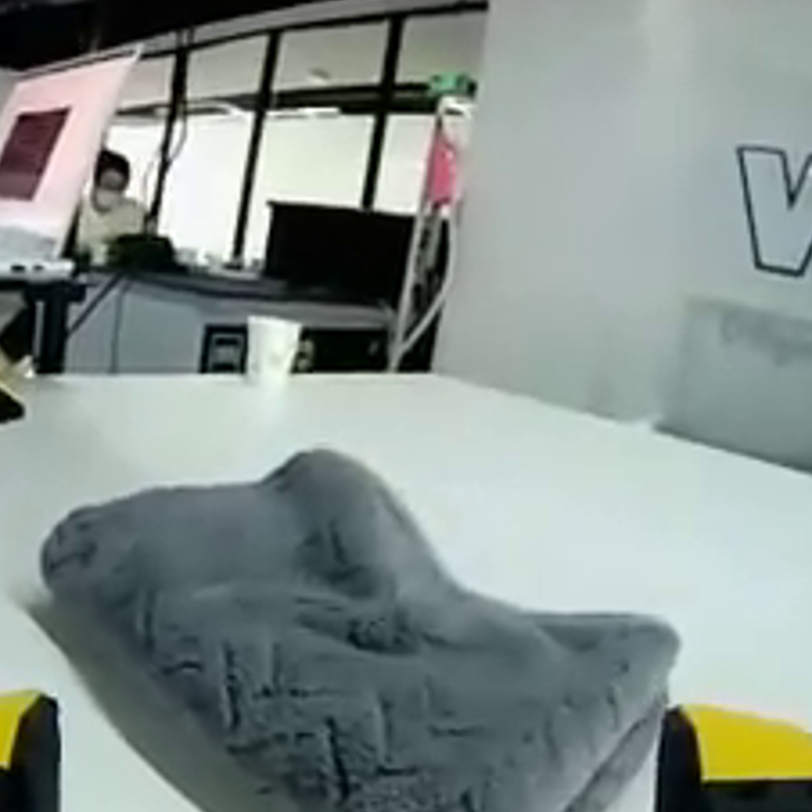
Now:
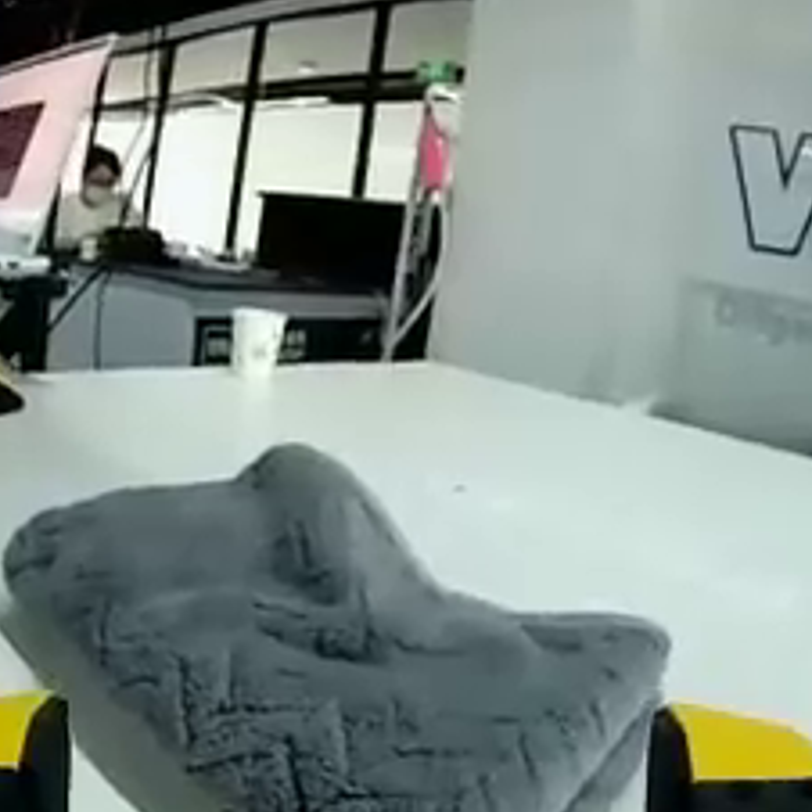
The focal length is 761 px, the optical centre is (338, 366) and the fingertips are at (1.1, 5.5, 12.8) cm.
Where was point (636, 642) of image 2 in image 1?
[648, 638]
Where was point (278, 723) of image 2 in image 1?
[319, 706]
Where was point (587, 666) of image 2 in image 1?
[602, 661]
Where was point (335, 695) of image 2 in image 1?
[373, 681]
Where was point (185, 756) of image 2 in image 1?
[228, 736]
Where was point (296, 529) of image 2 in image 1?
[327, 529]
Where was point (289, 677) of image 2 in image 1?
[330, 663]
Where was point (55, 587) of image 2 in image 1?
[95, 579]
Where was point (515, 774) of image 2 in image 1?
[539, 755]
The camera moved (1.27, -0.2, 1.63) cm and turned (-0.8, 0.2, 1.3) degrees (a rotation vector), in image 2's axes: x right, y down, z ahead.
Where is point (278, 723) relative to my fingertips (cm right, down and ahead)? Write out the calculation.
Same point in image 1: (319, 706)
Lens distortion: too large to triangulate
Depth ≈ 19.9 cm
Right of the camera ≈ -1.7 cm
Down from the camera ≈ 10.2 cm
Offset = (right, down, depth) − fingertips = (-1.7, 10.2, 19.9) − (1.1, 5.5, 12.8) = (-2.8, 4.7, 7.1) cm
Between the fingers? no
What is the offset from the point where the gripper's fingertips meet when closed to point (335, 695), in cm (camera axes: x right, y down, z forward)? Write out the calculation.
Same point in image 1: (373, 681)
Lens distortion: significant, but it mostly cancels in the depth
Corrected for the turn = (373, 681) rotated by (0.8, -0.2, -1.3) degrees = (377, 668)
Shift in x = 377 − 335 = 42 px
Pixels from centre = 377 − 338 = 39 px
Depth = (focal length × move right − pixels from centre × move ahead) / shift = (761 × 1.27 − 39 × 1.63) / 42 = (966.47 − 63.57) / 42 = 902.9 / 42 = 21.5 cm
Right of the camera ≈ -0.1 cm
Down from the camera ≈ 9.9 cm
Offset = (right, down, depth) − fingertips = (-0.1, 9.9, 21.5) − (1.1, 5.5, 12.8) = (-1.2, 4.4, 8.7) cm
Between the fingers? no
